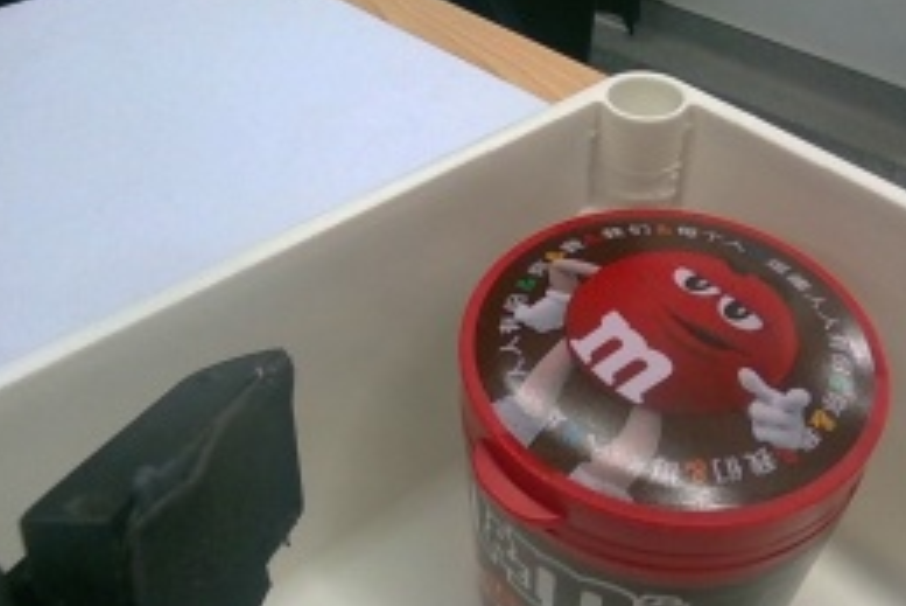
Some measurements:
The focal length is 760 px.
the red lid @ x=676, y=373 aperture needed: 6 centimeters
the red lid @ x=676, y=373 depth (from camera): 11 centimeters
